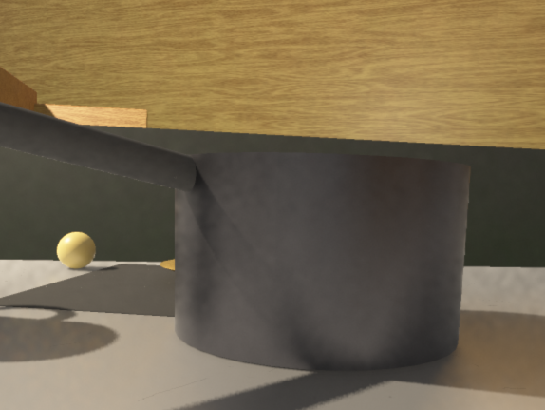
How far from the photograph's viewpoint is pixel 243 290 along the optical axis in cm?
30.9

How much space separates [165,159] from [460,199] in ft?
0.574

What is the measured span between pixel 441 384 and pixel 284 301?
0.298 ft

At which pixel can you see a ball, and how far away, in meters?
(76,250), 0.645 meters

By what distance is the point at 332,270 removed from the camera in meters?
0.297

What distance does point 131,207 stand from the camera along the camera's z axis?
3.418ft

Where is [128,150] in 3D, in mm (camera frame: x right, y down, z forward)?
(-79, -30, 312)

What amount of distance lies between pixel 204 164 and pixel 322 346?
0.122 meters

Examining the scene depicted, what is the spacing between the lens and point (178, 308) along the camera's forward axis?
359 mm

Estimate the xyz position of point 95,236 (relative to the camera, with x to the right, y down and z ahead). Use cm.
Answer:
(-32.4, 5.7, 103.3)

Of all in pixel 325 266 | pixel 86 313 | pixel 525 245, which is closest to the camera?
pixel 325 266

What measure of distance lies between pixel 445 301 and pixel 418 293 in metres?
0.028

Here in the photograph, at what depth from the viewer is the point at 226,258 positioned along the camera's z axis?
315mm

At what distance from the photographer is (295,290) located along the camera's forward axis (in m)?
0.299

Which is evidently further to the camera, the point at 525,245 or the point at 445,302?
the point at 525,245

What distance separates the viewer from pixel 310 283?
0.298m

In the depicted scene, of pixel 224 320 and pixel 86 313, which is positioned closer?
pixel 224 320

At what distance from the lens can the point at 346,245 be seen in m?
0.297
